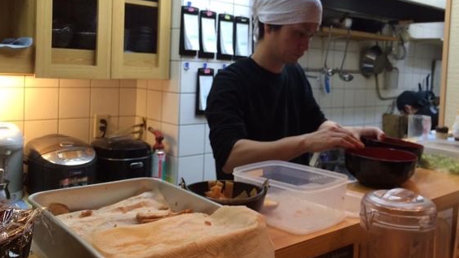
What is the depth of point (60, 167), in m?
1.758
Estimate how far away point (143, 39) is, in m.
2.086
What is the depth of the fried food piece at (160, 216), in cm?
68.4
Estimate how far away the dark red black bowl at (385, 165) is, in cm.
106.0
